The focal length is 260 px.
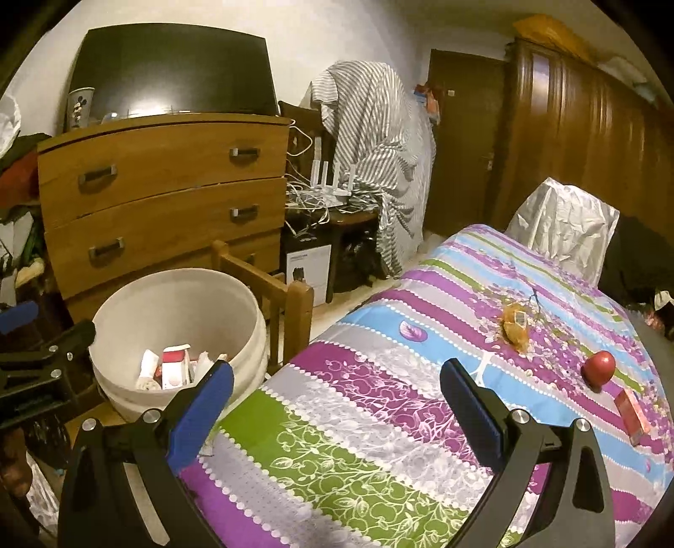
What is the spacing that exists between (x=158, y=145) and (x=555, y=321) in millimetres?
1078

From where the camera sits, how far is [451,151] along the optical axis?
2182 mm

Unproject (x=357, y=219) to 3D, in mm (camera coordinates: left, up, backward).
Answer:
(-98, 317, -1177)

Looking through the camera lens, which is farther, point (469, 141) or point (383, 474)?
point (469, 141)

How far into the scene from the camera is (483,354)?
0.343 m

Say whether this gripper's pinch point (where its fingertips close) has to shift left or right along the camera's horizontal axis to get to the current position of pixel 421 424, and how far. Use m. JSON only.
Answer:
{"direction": "right", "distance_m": 0.086}

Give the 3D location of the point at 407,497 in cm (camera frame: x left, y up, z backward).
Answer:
(-5.9, -17.4, -15.8)

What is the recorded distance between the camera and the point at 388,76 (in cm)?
109.8

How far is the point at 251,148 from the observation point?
0.685 metres

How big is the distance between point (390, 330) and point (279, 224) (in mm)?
688

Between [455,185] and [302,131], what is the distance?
179.4 centimetres

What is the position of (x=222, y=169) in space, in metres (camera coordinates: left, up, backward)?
(0.333, 0.345, -0.647)

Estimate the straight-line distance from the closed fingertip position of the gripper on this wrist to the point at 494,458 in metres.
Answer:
0.089

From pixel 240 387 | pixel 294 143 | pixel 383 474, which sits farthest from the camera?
pixel 294 143

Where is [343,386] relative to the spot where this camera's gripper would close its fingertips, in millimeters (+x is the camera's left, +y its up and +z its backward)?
(-6, -68, -133)

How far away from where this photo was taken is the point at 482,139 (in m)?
1.953

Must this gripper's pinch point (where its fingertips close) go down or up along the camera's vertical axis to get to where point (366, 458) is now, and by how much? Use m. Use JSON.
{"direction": "down", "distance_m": 0.111}

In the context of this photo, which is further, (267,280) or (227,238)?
(227,238)

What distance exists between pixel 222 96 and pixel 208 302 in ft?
2.740

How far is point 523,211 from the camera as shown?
58.55 inches

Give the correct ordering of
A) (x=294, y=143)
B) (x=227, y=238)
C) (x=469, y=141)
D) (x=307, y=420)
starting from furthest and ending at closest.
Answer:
(x=469, y=141)
(x=294, y=143)
(x=227, y=238)
(x=307, y=420)

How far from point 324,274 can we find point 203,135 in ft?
2.613

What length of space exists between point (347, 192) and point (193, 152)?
86.1 centimetres

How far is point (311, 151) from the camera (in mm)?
1304

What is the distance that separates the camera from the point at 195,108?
24.81 inches

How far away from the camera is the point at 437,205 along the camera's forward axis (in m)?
2.472

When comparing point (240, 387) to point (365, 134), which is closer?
point (240, 387)
